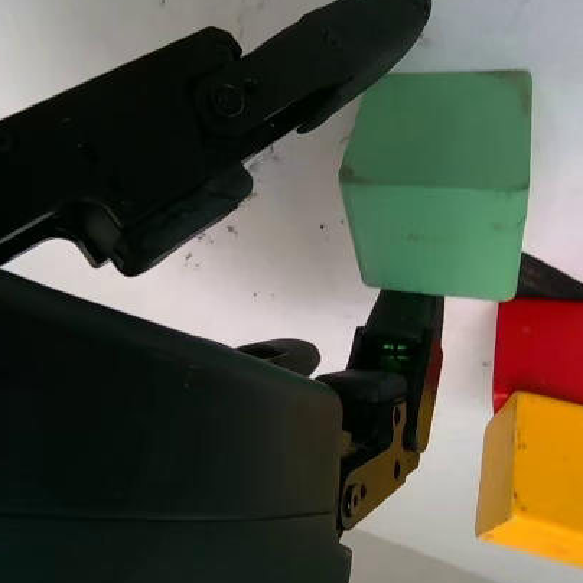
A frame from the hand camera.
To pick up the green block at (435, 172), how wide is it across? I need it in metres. 0.046
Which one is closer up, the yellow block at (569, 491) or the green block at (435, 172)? green block
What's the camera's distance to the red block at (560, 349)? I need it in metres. 0.224
